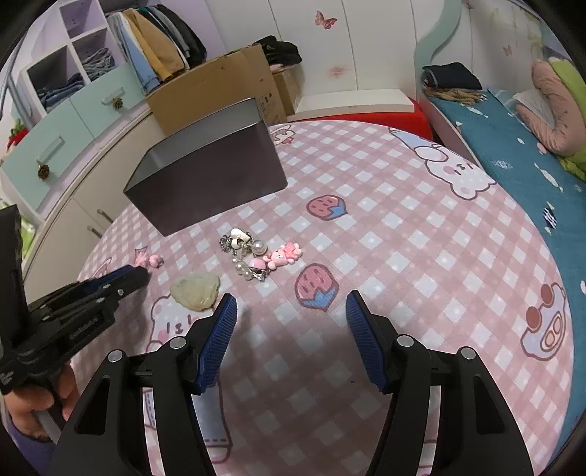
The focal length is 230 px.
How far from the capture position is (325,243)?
155 mm

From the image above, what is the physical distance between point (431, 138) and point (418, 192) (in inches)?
45.70

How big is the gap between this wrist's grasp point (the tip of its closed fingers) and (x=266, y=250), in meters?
0.05

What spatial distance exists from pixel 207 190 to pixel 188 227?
0.05m

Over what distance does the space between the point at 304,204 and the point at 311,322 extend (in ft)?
0.32

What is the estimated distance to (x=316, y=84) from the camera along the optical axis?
115.6 cm

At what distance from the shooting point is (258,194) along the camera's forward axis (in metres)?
0.20

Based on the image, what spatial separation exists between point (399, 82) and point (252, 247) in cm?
148.9

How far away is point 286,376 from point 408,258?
0.10 m

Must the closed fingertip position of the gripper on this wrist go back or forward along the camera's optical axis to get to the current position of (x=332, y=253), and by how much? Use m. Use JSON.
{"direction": "forward", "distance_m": 0.019}

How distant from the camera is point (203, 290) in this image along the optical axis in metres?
0.15

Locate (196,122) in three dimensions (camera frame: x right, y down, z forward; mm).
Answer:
(-103, -137, 213)

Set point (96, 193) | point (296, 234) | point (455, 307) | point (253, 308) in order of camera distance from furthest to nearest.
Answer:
point (96, 193)
point (296, 234)
point (253, 308)
point (455, 307)

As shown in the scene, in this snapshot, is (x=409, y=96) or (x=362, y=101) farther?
(x=409, y=96)

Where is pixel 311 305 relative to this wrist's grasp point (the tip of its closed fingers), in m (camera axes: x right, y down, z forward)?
(0.012, 0.000, 0.002)

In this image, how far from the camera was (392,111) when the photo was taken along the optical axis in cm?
92.9

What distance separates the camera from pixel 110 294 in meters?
0.12

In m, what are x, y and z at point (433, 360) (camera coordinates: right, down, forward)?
(0.055, 0.044, 0.064)

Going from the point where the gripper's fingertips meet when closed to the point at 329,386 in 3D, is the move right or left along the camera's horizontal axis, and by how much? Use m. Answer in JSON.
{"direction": "right", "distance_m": 0.020}

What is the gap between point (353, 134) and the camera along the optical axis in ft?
0.75

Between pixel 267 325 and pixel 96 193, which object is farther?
pixel 96 193

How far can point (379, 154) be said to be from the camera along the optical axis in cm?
19.6

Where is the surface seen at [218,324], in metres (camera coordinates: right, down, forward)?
(-0.031, 0.035, 0.091)

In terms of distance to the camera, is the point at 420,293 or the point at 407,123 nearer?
the point at 420,293

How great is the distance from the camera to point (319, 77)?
3.648 ft

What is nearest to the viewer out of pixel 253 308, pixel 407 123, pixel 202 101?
pixel 253 308

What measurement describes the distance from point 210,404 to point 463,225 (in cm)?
20.9
